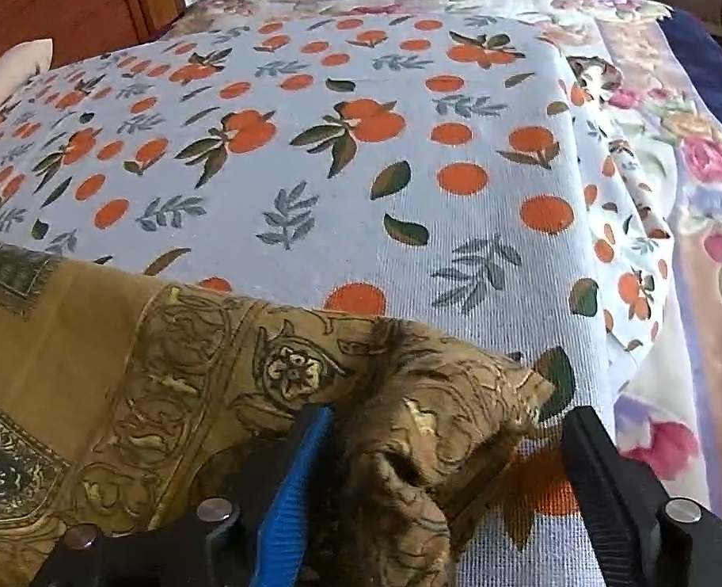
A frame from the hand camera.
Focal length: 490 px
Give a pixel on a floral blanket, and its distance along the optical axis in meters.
(714,244), 0.47 m
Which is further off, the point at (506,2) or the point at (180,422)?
The point at (506,2), it's more distant.
